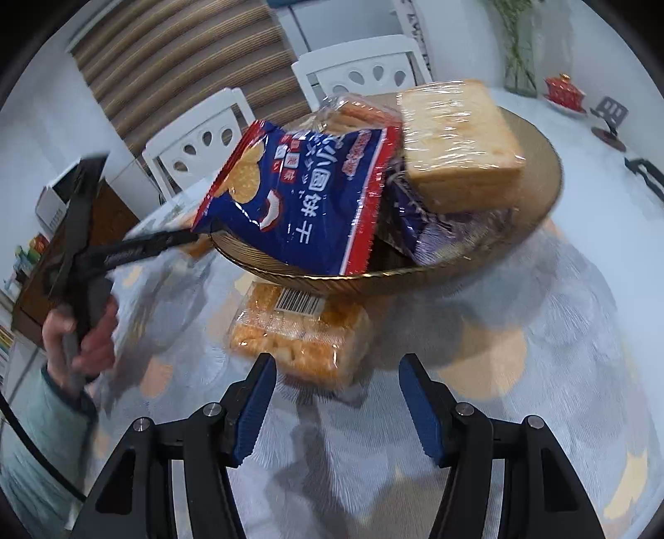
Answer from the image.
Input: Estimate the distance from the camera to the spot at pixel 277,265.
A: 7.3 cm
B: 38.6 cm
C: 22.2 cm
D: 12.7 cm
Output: D
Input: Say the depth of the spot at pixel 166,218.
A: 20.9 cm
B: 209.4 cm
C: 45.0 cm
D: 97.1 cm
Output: C
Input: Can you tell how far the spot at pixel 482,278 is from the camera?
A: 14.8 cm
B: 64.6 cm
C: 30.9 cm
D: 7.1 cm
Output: A
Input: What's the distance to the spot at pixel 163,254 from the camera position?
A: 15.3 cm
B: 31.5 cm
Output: B
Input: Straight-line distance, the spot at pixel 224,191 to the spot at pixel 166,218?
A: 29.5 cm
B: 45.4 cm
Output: B
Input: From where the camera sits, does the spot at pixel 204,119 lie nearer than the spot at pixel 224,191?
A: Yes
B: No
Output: B
